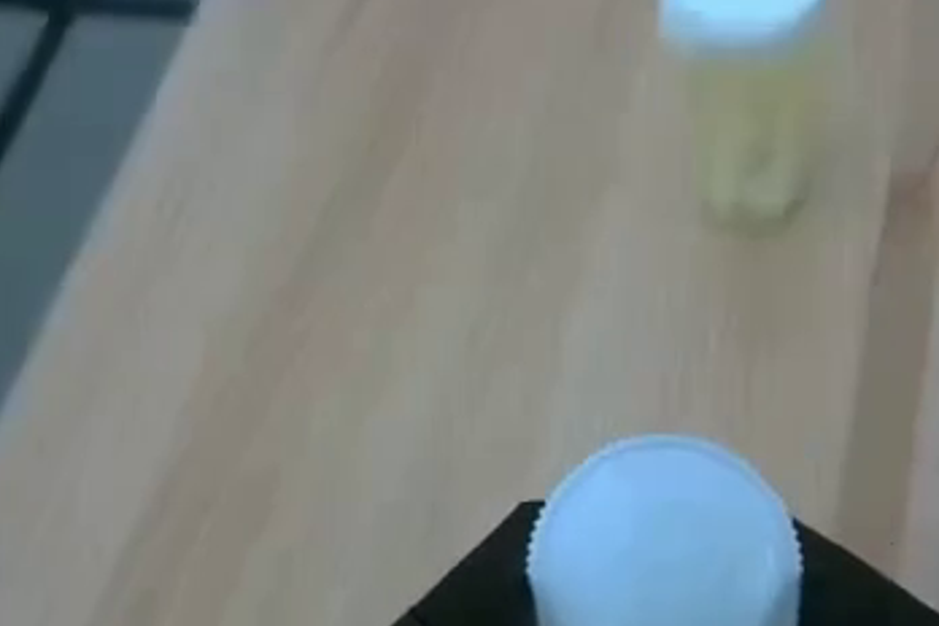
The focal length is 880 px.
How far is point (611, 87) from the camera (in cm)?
20.9
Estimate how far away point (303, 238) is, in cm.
21.1
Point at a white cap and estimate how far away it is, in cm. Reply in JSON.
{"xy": [662, 554], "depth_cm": 8.1}
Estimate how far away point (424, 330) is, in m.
0.195
